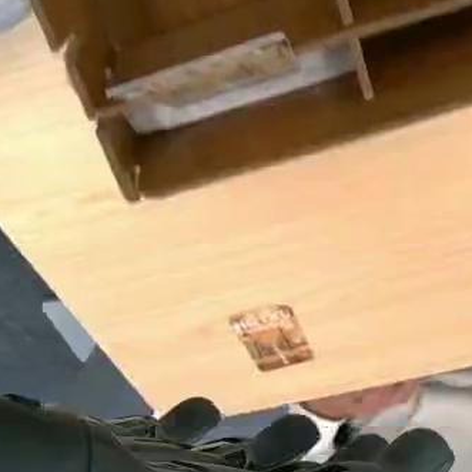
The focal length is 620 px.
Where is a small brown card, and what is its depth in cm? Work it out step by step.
Location: (268, 337)
Edge pixels: (246, 349), (299, 324)
Size in pixels = √((299 - 246)² + (349 - 324)²) = 59 px
Real size ≈ 5.5 cm
Distance from the camera = focal length · real size / size in pixels = 620 · 5.5 / 59 = 57.8 cm
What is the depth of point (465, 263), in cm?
48.5
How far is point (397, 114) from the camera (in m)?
0.23
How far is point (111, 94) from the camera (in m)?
0.24
